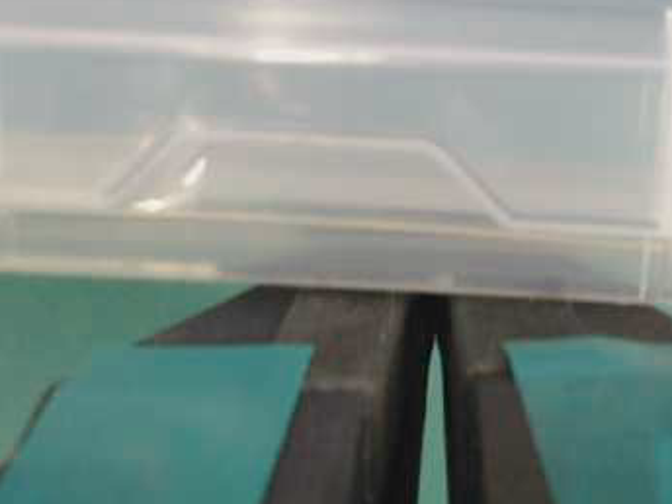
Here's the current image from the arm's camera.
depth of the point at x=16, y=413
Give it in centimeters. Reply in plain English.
The z-distance from the camera to the point at x=16, y=413 is 32 centimeters.
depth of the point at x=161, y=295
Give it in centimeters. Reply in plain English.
The z-distance from the camera to the point at x=161, y=295 is 30 centimeters.
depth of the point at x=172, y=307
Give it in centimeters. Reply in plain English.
The z-distance from the camera to the point at x=172, y=307 is 30 centimeters.
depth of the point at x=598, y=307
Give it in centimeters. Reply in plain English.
The z-distance from the camera to the point at x=598, y=307 is 11 centimeters.
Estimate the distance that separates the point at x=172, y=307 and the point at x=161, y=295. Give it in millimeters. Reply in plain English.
The actual distance between the point at x=172, y=307 and the point at x=161, y=295 is close to 4 millimeters.
